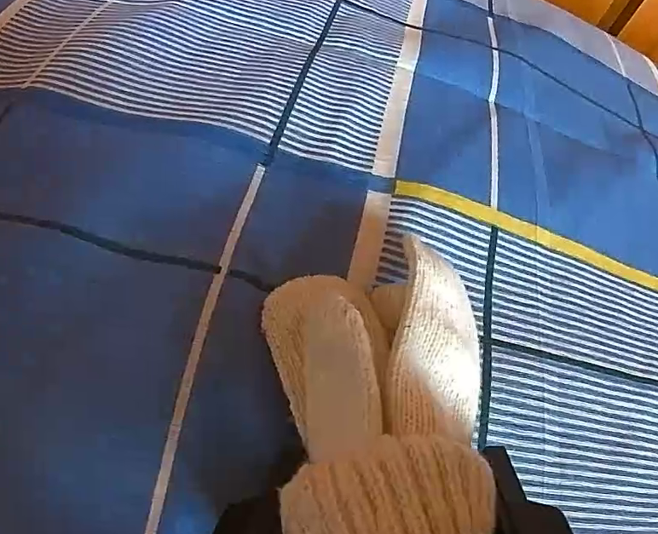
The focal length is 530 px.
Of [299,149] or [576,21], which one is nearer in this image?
[299,149]

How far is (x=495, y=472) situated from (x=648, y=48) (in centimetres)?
38.5

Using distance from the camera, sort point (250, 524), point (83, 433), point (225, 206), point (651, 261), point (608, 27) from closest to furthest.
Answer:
point (250, 524) → point (83, 433) → point (225, 206) → point (651, 261) → point (608, 27)

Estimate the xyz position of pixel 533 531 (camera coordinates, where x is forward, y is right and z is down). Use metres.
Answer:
(0.078, 0.035, 0.046)

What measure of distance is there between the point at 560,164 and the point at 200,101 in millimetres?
146

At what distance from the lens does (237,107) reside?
177 mm

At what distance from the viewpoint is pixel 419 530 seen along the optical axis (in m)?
0.080

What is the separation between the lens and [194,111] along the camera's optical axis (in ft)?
0.562

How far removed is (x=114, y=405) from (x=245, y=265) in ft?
0.173

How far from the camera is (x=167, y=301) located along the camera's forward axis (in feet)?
0.438

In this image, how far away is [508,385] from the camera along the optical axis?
0.471 ft

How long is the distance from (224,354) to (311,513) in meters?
0.053

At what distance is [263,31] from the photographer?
0.669 feet

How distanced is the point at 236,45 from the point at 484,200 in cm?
11.5

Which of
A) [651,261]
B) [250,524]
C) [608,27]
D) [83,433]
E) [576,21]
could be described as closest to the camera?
[250,524]

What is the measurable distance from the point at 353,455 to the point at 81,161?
0.401ft

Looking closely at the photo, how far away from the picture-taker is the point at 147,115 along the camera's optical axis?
16.6 cm

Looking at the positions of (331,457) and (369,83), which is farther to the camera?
(369,83)

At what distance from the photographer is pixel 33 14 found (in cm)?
18.3

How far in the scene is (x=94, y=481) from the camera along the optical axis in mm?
105

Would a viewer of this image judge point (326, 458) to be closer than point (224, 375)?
Yes

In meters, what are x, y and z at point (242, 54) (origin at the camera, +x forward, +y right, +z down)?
(0.193, -0.035, -0.084)

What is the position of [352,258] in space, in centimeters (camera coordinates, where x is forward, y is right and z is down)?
(15.4, 0.7, -0.2)
